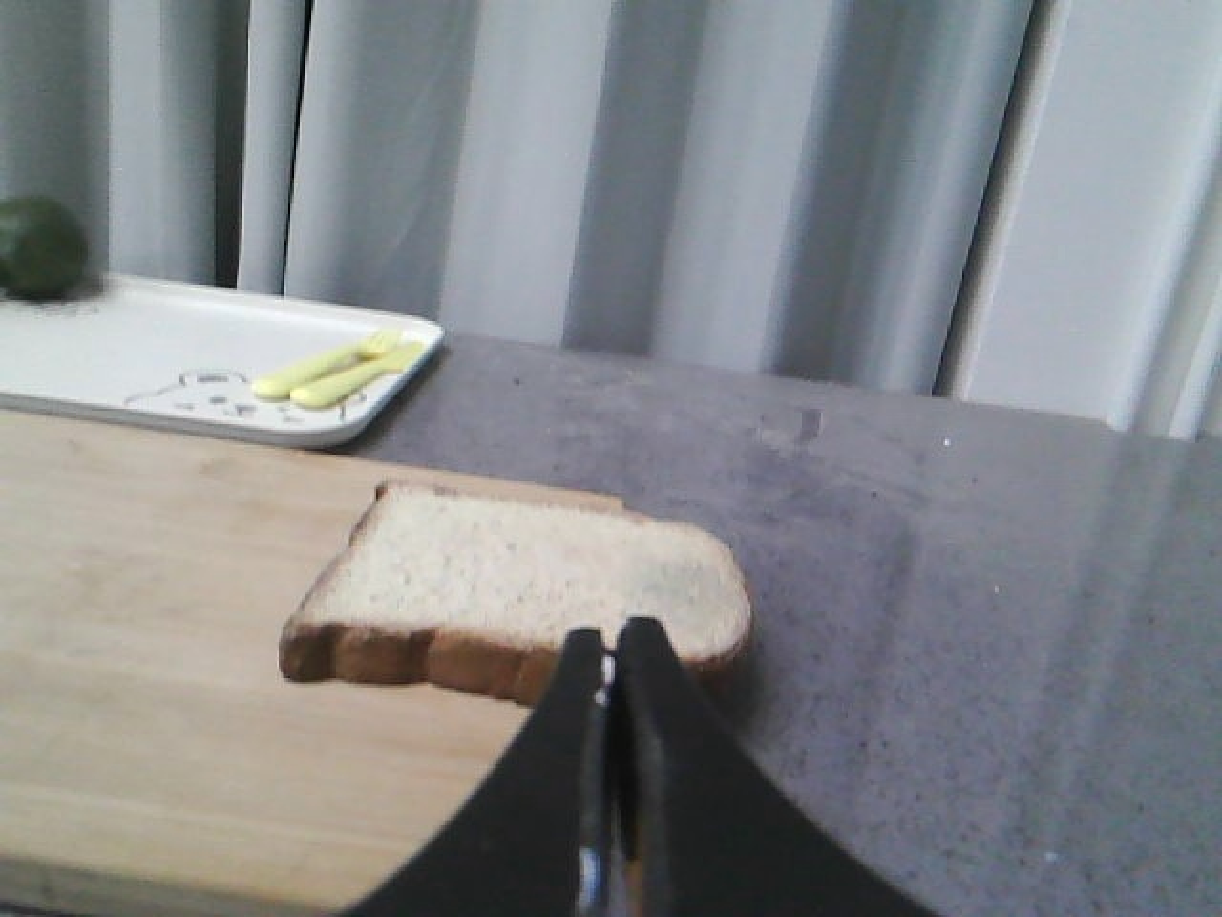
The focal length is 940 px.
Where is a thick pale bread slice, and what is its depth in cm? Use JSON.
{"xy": [455, 591], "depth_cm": 29.6}
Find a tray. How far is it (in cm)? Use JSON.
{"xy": [167, 354], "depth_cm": 58.1}
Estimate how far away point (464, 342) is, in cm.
71.6
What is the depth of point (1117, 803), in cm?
29.0
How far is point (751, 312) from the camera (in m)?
0.757
